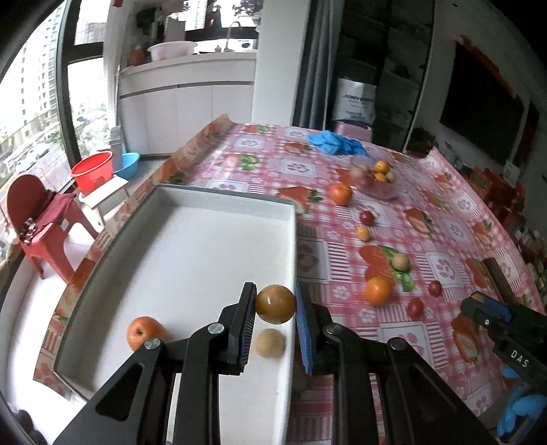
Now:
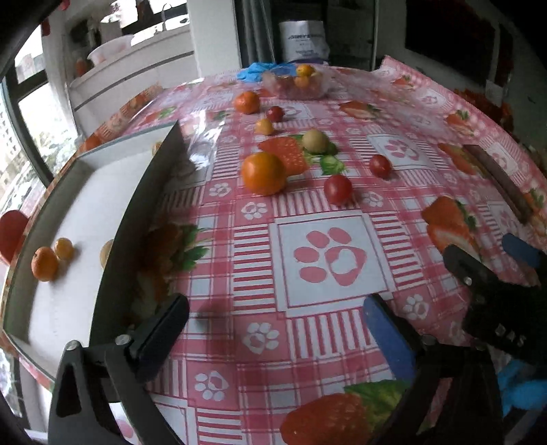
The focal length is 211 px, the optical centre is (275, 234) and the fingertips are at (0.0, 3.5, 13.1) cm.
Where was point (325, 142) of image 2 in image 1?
[407, 265]
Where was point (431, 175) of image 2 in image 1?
[460, 292]
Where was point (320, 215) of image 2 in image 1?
[403, 324]
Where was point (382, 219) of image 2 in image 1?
[431, 327]
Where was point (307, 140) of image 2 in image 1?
[397, 261]
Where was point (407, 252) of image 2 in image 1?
[441, 348]
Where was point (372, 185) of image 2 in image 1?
[428, 301]
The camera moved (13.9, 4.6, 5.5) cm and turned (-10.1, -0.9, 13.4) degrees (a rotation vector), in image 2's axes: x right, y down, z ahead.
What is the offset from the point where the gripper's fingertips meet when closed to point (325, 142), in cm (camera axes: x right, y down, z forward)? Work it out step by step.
Match in image 1: (407, 265)
Lens distortion: too large to triangulate
Estimated depth ≈ 19.3 cm
Right of the camera ≈ 5.0 cm
Down from the camera ≈ -9.2 cm
Offset = (right, down, depth) − fingertips = (5.0, -9.2, 19.3) − (0.0, 3.5, 13.1) = (5.0, -12.7, 6.2) cm
If I closed now, would that point be between the fingertips? no
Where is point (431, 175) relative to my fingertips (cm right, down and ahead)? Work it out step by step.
Match in image 1: (460, 292)
Lens distortion: too large to triangulate
Estimated depth ≈ 18.2 cm
Right of the camera ≈ 17.4 cm
Down from the camera ≈ -6.5 cm
Offset = (right, down, depth) − fingertips = (17.4, -6.5, 18.2) − (0.0, 3.5, 13.1) = (17.4, -10.0, 5.1) cm
If I closed now, would that point be between the fingertips? no
